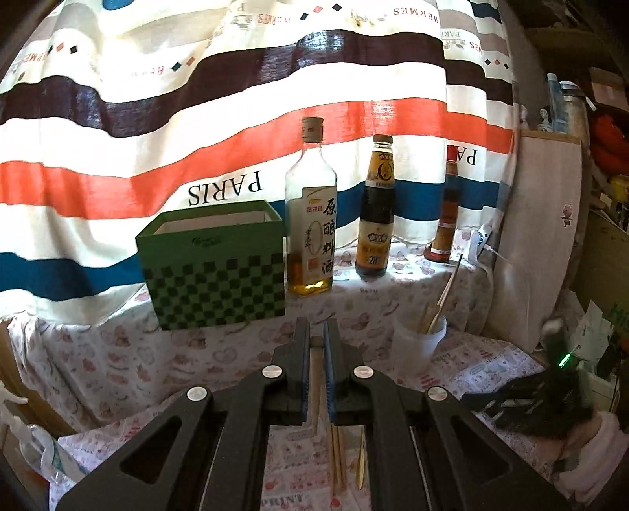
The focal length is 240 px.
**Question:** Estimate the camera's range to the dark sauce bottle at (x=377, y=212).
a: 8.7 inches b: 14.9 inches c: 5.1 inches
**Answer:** b: 14.9 inches

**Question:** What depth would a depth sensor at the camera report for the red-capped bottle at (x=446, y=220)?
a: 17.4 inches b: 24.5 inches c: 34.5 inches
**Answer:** a: 17.4 inches

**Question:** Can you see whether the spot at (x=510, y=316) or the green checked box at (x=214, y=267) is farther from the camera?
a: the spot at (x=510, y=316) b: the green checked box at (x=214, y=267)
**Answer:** a: the spot at (x=510, y=316)

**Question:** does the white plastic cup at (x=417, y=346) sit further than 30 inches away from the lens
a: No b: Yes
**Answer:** a: No

